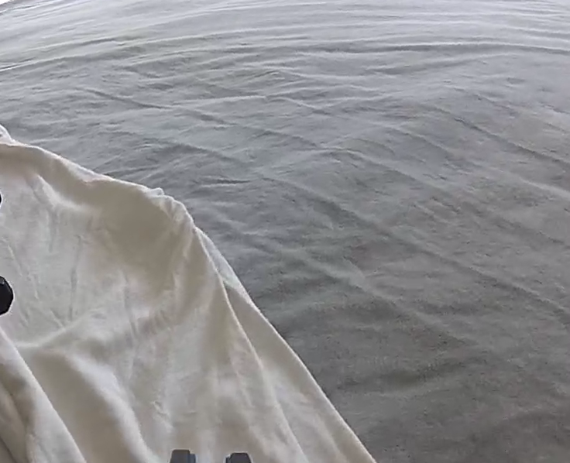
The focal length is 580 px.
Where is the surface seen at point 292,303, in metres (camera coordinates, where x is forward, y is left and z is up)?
(0.275, -0.004, -0.034)

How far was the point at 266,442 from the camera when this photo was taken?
0.661 feet

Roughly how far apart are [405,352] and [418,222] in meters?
0.108

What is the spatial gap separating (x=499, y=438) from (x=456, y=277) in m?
0.102

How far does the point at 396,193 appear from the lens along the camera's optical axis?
1.183 feet

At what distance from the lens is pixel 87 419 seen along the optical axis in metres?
0.209

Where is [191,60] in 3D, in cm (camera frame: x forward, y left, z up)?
(60.3, 9.6, 18.7)

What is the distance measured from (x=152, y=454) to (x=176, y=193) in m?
0.202

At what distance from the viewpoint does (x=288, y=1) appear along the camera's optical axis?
855 mm

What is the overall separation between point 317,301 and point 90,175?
188 mm

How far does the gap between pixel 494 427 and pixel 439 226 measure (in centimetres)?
14.5

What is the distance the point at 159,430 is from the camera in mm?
207

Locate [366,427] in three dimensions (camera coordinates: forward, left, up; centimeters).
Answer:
(21.3, -3.3, -7.4)

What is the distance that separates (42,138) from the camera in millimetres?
463

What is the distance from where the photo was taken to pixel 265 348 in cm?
24.2

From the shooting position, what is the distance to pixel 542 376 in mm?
230

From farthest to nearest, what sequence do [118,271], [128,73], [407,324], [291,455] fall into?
[128,73]
[118,271]
[407,324]
[291,455]

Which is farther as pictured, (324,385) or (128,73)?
(128,73)

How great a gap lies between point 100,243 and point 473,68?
0.445 m

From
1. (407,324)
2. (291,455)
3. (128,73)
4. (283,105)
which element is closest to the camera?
(291,455)

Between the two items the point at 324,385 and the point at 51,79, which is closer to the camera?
the point at 324,385

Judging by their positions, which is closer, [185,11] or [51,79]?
[51,79]

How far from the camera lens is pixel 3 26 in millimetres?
907
